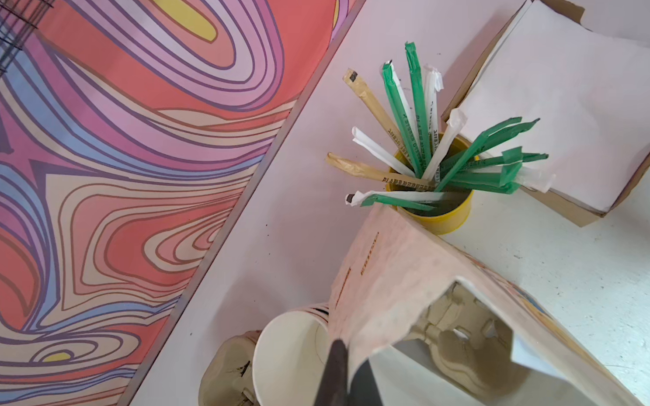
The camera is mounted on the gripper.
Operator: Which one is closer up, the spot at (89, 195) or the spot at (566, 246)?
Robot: spot at (566, 246)
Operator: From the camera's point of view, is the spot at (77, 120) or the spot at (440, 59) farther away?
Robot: spot at (440, 59)
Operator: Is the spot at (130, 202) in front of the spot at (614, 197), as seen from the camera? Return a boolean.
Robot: false
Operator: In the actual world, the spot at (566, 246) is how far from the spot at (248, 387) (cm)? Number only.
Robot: 43.9
